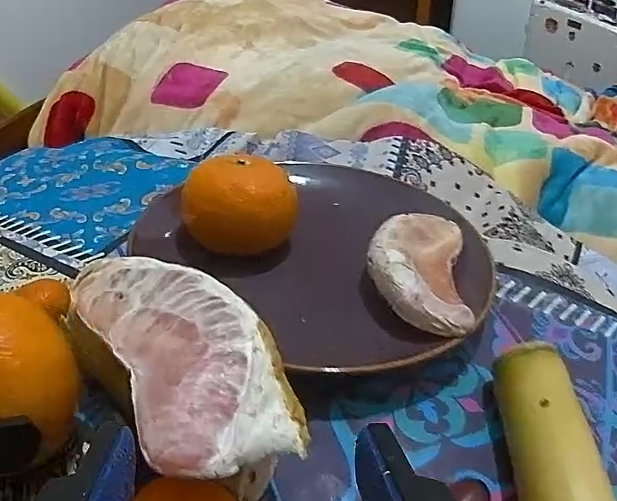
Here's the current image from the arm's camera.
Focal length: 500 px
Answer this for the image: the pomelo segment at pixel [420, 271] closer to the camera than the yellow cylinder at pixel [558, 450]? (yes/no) no
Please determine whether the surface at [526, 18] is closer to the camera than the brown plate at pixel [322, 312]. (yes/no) no
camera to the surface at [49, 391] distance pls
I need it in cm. Roughly 14.1 centimetres.
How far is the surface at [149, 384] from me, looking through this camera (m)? Close to 0.141 metres.
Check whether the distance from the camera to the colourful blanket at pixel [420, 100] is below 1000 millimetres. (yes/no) yes
